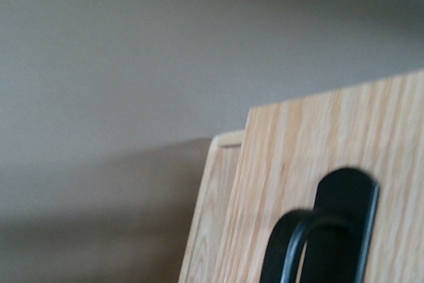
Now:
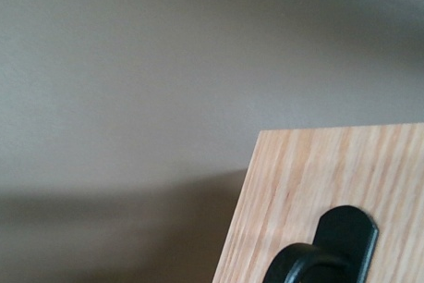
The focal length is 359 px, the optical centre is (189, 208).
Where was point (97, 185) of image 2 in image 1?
[15, 167]
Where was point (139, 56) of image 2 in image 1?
[51, 22]
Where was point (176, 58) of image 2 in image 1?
[97, 24]
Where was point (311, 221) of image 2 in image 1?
moved
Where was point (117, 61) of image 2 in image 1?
[26, 28]
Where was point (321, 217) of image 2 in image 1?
moved
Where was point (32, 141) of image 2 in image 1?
out of view
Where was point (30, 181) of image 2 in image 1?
out of view
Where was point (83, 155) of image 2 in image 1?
out of view
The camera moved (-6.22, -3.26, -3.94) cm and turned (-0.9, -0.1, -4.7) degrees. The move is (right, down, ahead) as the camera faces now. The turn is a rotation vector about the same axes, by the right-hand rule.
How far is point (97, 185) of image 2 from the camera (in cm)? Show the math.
In image 1: (15, 167)
Lens distortion: small
Without the rotation = (15, 167) rotated by (0.9, 0.1, 4.7) degrees = (20, 147)
Shift in x = 20 − 97 = -77 px
Pixels from centre = 20 − 189 = -169 px
Depth = (focal length × move right − pixels from centre × move ahead) / shift = (359 × (-6.22) − (-169) × (-3.94)) / (-77) = (-2232.98 − 665.86) / (-77) = -2898.84 / (-77) = 37.6 cm
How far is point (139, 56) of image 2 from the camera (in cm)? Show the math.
In image 1: (51, 22)
Lens distortion: small
Without the rotation = (51, 22) rotated by (0.9, 0.1, 4.7) degrees = (67, 4)
Shift in x = 67 − 139 = -72 px
Pixels from centre = 67 − 189 = -122 px
Depth = (focal length × move right − pixels from centre × move ahead) / shift = (359 × (-6.22) − (-122) × (-3.94)) / (-72) = (-2232.98 − 480.68) / (-72) = -2713.66 / (-72) = 37.7 cm
